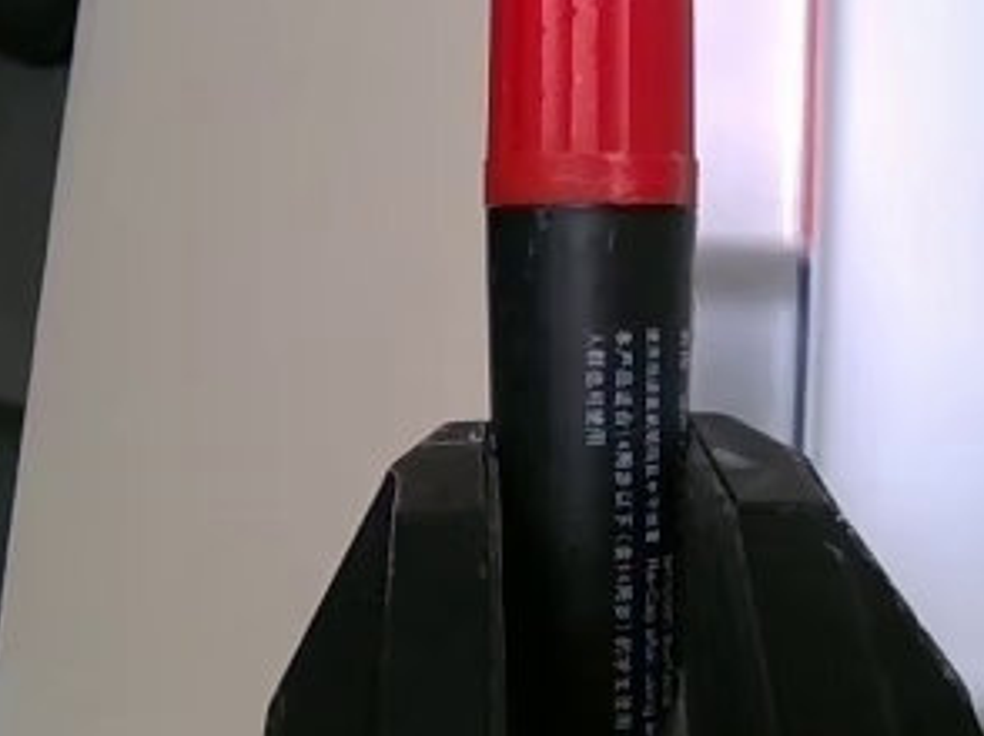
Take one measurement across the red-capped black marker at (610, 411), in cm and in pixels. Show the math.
Actual size ≈ 1.6 cm
Edges: (493, 411), (684, 411)
Size in pixels = 684 - 493 = 191 px
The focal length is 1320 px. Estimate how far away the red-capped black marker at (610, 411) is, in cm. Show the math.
Distance from the camera = focal length * actual size / size in pixels = 1320 * 1.6 / 191 = 11.1 cm
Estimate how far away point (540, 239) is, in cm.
10.8
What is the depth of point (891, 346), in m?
0.179
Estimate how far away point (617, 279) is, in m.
0.107
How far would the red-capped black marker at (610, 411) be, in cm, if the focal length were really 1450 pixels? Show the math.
Distance from the camera = focal length * actual size / size in pixels = 1450 * 1.6 / 191 = 12.1 cm
